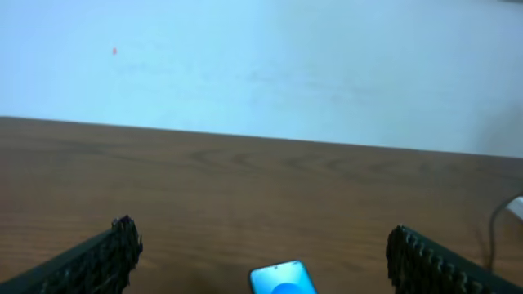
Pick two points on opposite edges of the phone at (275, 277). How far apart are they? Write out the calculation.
Real size ≈ 7.7 cm
Endpoints: (249, 277), (309, 277)
Size in the image = 309 − 249 = 60 px
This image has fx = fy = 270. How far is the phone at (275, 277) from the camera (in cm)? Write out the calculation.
Distance from the camera = focal length × real size / size in the image = 270 × 7.7 / 60 = 34.6 cm
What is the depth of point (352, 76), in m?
0.596
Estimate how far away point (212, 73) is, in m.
0.571
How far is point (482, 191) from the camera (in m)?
0.587
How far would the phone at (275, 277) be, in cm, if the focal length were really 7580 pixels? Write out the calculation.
Distance from the camera = focal length × real size / size in the image = 7580 × 7.7 / 60 = 972.8 cm
